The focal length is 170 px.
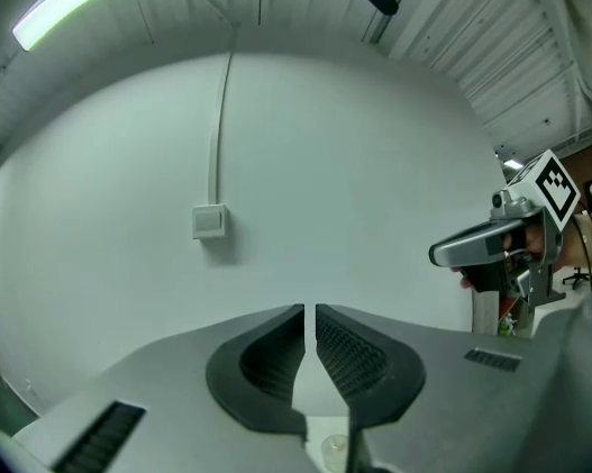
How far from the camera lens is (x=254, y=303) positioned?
0.438 metres

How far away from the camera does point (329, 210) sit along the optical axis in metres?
0.492

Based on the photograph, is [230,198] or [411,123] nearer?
[230,198]

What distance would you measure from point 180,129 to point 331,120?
1.760 ft

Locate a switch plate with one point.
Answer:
(209, 220)

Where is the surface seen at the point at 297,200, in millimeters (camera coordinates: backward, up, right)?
(-483, 104, 2)

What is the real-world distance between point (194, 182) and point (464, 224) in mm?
1096

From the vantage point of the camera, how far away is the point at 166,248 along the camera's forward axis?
422 mm

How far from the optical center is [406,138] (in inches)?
22.66

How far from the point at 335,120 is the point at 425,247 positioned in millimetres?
583

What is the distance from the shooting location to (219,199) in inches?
17.97

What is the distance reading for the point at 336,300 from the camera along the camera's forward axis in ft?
1.517

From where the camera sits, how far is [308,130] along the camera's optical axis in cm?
51.6

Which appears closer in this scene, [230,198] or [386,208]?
[230,198]

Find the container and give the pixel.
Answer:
(336,452)

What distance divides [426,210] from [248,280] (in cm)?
67.3

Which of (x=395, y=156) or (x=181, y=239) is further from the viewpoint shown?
(x=395, y=156)

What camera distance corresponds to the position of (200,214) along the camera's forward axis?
0.402 meters

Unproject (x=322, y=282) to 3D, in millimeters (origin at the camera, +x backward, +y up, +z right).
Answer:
(-466, -131, 74)
